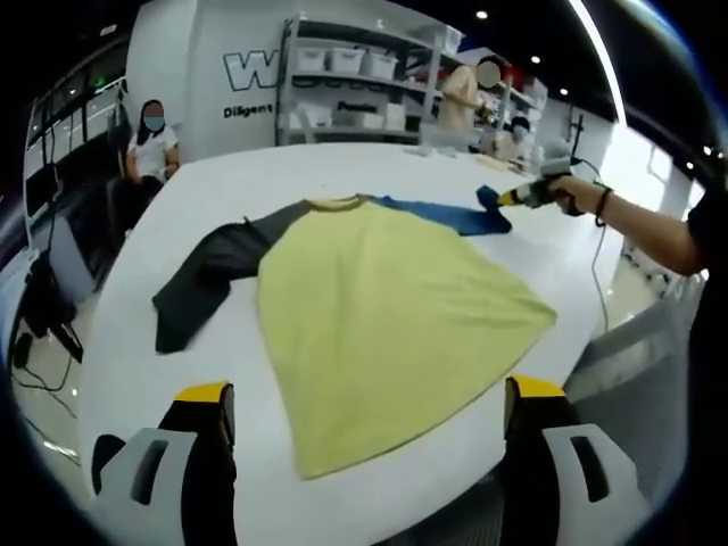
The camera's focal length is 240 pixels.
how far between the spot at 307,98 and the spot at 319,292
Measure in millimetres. 2674mm
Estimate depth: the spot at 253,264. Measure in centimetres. 29.2cm
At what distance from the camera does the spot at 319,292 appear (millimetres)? 274mm
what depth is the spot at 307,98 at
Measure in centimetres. 205.2cm
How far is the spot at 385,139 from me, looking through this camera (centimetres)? 266.0cm
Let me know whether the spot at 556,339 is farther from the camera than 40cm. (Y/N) N
